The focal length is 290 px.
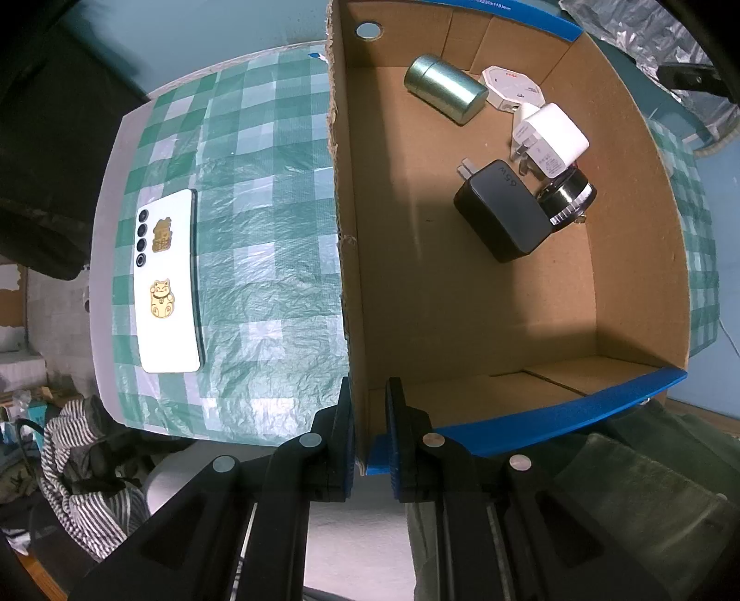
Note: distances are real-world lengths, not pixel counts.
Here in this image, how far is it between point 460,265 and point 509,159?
0.11 m

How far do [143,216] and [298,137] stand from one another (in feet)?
0.54

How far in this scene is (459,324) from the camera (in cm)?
20.0

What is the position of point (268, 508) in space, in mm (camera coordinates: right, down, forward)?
(-23, 45, 50)

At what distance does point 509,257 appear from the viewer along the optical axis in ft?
0.59

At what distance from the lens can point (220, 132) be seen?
201 millimetres

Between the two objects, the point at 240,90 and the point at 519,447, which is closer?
the point at 519,447

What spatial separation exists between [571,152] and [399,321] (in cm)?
18.6

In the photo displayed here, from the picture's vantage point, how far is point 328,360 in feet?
0.66

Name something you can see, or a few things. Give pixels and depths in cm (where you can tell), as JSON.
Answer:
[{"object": "cardboard box", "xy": [344, 277]}, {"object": "green checked tablecloth", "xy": [263, 230], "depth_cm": 20.1}]

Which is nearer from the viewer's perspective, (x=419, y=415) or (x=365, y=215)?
(x=419, y=415)

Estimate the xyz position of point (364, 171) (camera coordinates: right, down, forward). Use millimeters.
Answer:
(-3, -107, 199)

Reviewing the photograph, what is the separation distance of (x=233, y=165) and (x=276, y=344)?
0.16 metres

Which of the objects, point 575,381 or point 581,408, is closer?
point 581,408

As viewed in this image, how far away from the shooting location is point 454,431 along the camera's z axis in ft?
0.35

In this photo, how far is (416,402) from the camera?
15.7 cm

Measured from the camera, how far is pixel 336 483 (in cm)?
6.5

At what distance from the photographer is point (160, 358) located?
0.20 m
